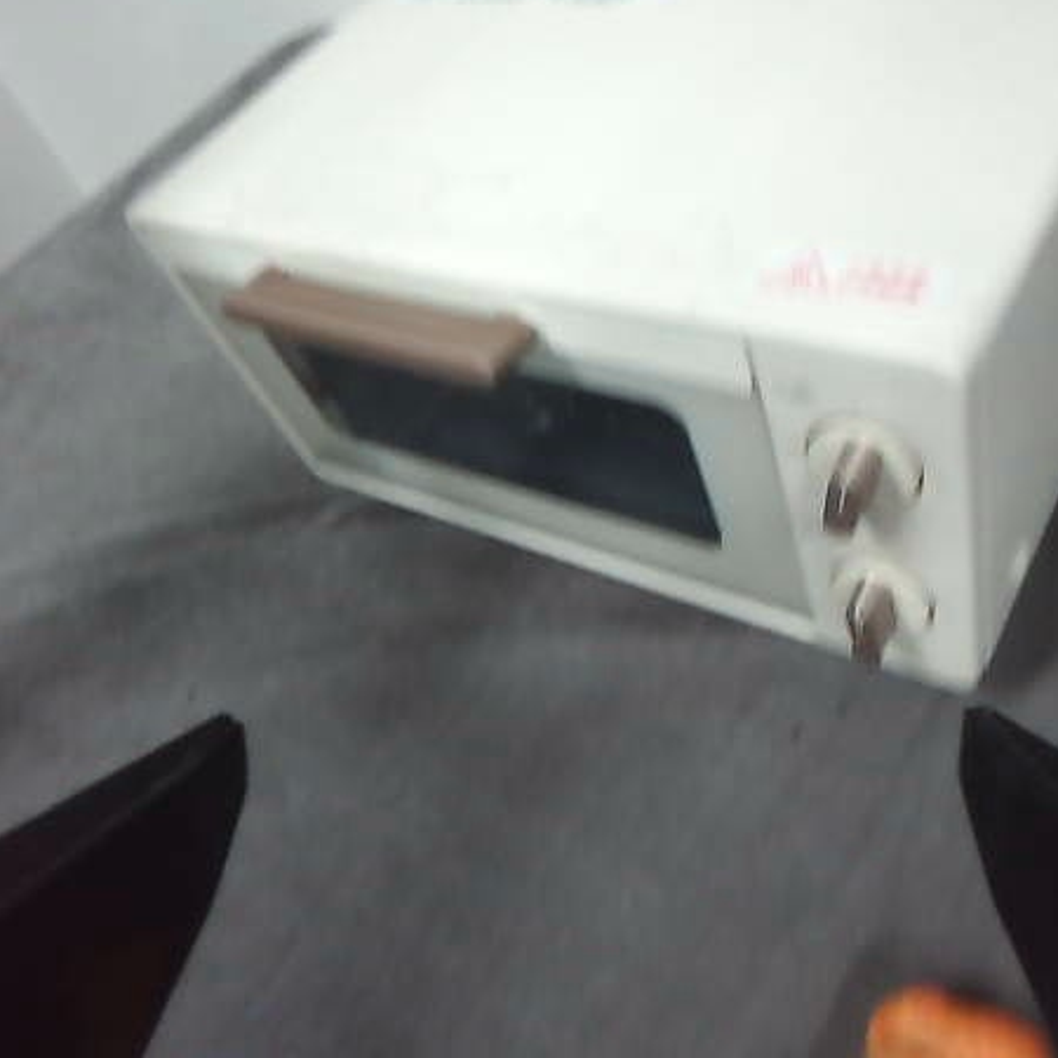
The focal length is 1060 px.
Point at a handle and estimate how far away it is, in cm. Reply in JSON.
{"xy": [433, 342], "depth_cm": 36.0}
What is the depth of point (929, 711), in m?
0.429
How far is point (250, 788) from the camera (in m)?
0.492
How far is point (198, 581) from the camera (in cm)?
58.8
